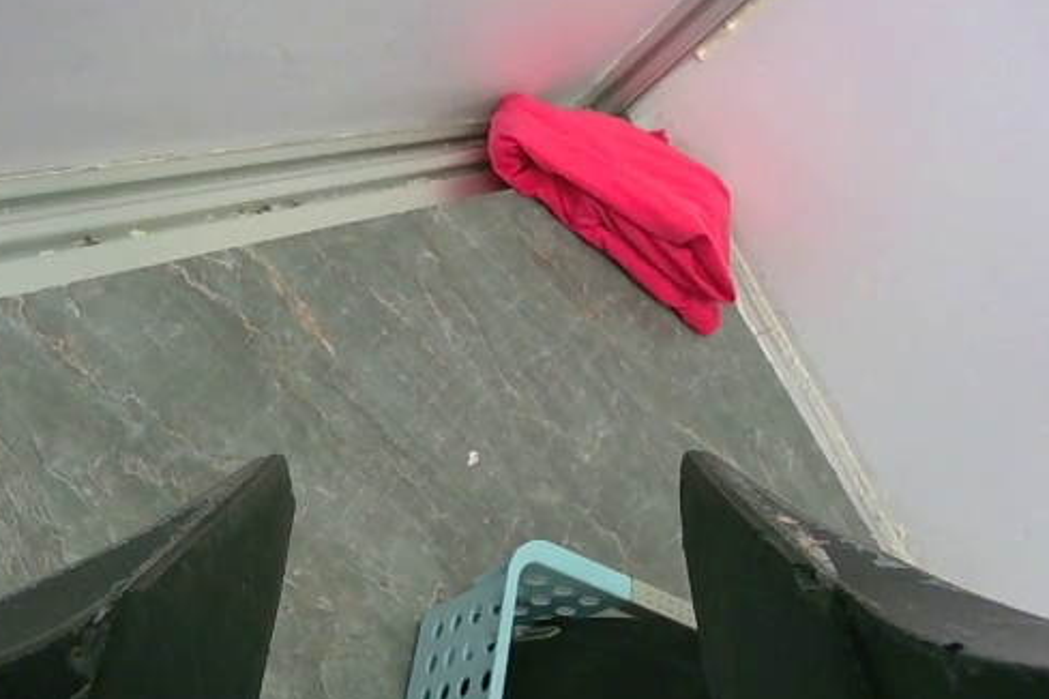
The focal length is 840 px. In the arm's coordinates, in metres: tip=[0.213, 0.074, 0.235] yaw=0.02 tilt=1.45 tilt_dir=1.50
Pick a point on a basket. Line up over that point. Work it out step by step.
Basket: at (548, 584)
Going straight down, the gripper lands at: (113, 678)
Offset right in the picture ≈ 0.147 m
Offset up in the picture ≈ 0.044 m
Picture right, in the arm's axes = (cos(yaw), sin(yaw)) = (cos(0.02), sin(0.02)) = (1.000, 0.020)
Picture up, in the arm's axes = (-sin(yaw), cos(yaw)) = (-0.020, 1.000)
Move = offset right × picture right + offset up × picture up = 0.147 × (1.000, 0.020) + 0.044 × (-0.020, 1.000) = (0.146, 0.047) m
Target = tip + move = (0.213, 0.074) + (0.146, 0.047) = (0.359, 0.121) m
Distance to move = √(0.146² + 0.047²) = 0.153 m
Lined up to begin with (within 0.02 m)? 0.153 ≥ 0.02, so no
